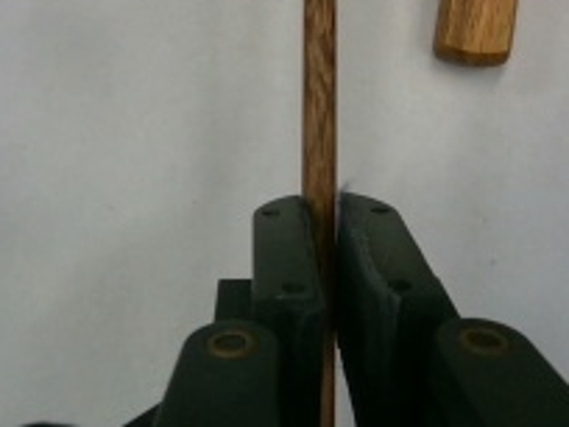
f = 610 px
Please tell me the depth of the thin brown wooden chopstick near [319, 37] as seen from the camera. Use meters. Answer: 0.091 meters
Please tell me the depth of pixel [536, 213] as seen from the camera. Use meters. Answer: 0.139 meters
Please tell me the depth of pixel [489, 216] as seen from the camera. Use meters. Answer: 0.138 meters
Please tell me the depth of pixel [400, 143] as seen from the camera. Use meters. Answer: 0.139 meters
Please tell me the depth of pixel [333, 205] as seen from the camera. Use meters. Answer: 0.094 meters
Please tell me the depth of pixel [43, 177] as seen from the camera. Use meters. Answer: 0.137 meters
